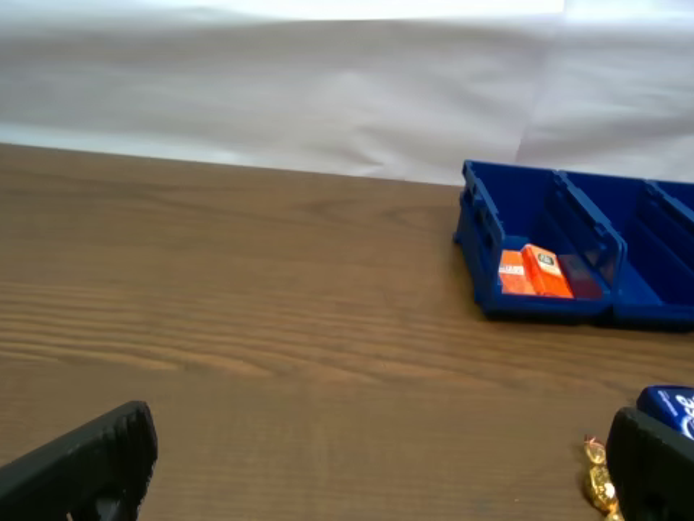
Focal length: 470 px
- The blue three-compartment tray at pixel (678, 253), relative to the gripper: left side or right side?
= right
- Looking at this photo, what's the depth of the blue three-compartment tray at pixel (678, 253)? Measure in mm. A rough figure will do. Digits only.
= 424
